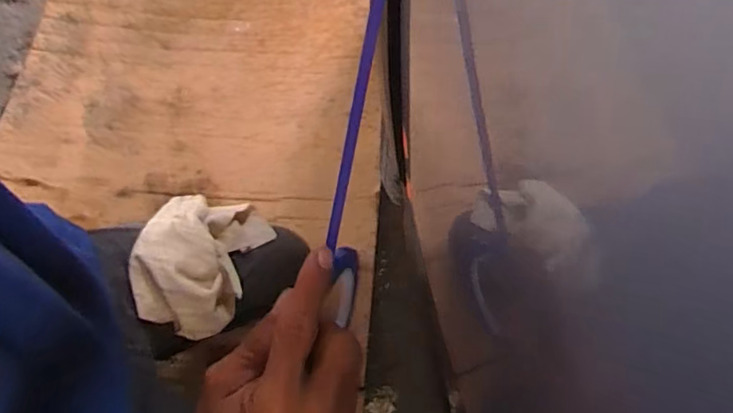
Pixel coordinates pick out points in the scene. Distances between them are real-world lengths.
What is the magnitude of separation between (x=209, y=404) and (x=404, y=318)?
538 millimetres

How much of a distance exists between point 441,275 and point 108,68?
30.23 inches

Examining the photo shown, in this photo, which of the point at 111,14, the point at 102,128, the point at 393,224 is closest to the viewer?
the point at 393,224

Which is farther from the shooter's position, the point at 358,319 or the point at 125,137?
the point at 125,137

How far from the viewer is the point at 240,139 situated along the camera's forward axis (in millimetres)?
955

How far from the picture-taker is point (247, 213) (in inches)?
28.60

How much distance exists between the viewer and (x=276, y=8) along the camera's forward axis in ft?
3.538

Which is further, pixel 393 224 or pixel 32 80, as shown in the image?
pixel 32 80

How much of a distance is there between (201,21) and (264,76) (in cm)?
20.3

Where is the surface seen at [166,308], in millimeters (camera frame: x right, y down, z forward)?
(-231, 119, 608)

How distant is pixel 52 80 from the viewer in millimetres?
998

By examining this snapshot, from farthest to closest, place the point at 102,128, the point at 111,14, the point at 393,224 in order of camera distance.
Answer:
1. the point at 111,14
2. the point at 102,128
3. the point at 393,224

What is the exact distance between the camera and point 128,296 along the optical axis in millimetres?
607

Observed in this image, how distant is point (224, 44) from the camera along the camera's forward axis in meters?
1.063

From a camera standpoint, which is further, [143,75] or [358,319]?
[143,75]

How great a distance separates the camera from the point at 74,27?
1.060 meters

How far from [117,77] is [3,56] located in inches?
9.16

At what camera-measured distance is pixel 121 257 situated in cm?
62.5

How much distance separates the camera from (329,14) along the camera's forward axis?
3.499ft

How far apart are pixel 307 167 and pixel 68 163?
0.415 metres

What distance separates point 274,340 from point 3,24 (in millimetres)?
1138

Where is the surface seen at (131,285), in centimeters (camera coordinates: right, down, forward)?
(-26.9, 9.1, 60.0)

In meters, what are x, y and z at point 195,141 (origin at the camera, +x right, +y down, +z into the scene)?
(-0.309, -0.117, 0.947)
